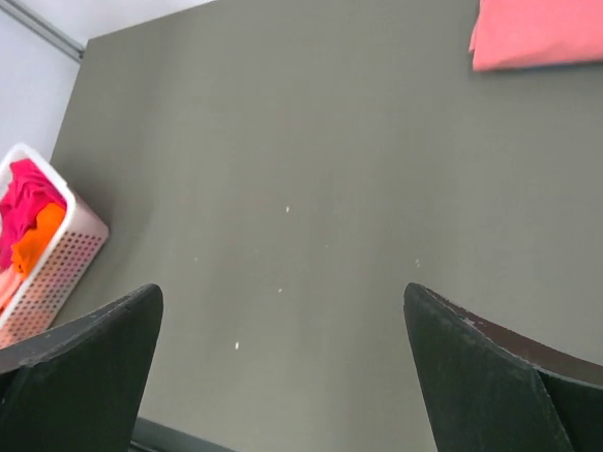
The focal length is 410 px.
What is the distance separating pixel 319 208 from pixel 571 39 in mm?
314

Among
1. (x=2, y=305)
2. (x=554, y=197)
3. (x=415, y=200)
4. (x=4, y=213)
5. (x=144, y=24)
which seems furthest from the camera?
(x=144, y=24)

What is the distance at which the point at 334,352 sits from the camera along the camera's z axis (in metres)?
0.452

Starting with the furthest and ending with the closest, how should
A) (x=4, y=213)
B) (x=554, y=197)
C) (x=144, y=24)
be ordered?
(x=144, y=24) > (x=4, y=213) > (x=554, y=197)

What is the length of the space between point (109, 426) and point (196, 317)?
46.1 centimetres

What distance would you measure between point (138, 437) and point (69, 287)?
27.4cm

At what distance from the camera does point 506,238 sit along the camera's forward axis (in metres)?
0.409

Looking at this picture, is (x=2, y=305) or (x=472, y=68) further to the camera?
(x=2, y=305)

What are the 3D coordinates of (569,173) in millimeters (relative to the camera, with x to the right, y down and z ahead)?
(263, -52, 400)

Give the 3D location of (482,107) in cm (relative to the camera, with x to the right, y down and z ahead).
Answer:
(20.2, -13.3, 45.6)

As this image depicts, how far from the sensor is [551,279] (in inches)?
15.04

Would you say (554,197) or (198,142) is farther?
(198,142)

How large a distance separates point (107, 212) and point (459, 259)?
1.877ft

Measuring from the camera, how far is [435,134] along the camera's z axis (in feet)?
1.546

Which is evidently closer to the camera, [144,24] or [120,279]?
[120,279]

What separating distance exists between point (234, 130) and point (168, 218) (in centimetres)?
16.9

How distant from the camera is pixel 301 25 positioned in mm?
613

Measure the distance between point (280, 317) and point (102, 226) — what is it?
361mm

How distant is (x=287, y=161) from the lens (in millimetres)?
553

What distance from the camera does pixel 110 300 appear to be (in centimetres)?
63.0

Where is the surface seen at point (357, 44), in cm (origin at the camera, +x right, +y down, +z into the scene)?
(7.6, -24.7, 55.6)

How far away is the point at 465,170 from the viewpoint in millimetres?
446

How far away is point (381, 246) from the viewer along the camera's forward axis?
0.463m
